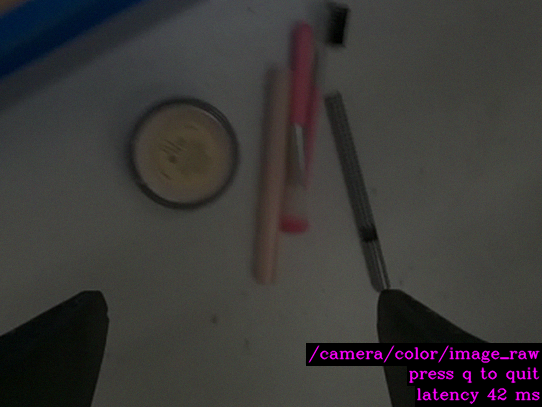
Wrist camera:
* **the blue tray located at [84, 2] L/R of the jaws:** Left
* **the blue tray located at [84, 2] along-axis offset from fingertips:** 144 mm
